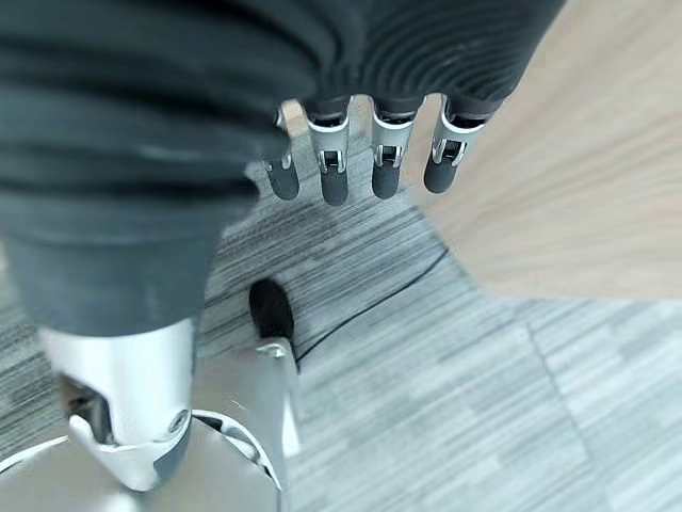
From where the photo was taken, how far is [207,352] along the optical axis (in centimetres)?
60.7

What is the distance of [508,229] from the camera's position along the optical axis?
44.2cm

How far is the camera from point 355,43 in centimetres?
6.1

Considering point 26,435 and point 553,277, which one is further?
point 26,435

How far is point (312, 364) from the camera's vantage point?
624 mm

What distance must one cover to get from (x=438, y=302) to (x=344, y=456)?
339 millimetres

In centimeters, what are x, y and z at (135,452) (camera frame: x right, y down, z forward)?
(-5.2, 5.0, 9.3)

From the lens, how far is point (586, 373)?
670 millimetres

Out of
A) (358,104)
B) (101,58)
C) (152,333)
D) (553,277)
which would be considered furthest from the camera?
(358,104)

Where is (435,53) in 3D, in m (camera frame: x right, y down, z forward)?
(0.023, -0.045, 0.068)

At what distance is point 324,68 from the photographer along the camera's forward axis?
65mm

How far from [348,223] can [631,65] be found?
1.448ft

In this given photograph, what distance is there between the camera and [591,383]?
671 mm

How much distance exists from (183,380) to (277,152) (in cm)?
5.8

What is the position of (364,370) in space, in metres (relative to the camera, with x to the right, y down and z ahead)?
(0.077, 0.185, 0.632)

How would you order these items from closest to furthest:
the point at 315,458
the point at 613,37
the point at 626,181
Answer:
the point at 613,37
the point at 626,181
the point at 315,458

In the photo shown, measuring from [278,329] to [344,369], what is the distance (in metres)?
0.15

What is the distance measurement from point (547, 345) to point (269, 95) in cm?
77.5

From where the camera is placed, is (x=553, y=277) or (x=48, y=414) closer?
(x=553, y=277)

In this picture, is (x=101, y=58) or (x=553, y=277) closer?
(x=101, y=58)

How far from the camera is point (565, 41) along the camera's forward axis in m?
0.25

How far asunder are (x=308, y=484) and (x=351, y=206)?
0.52 m

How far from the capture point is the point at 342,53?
63 millimetres
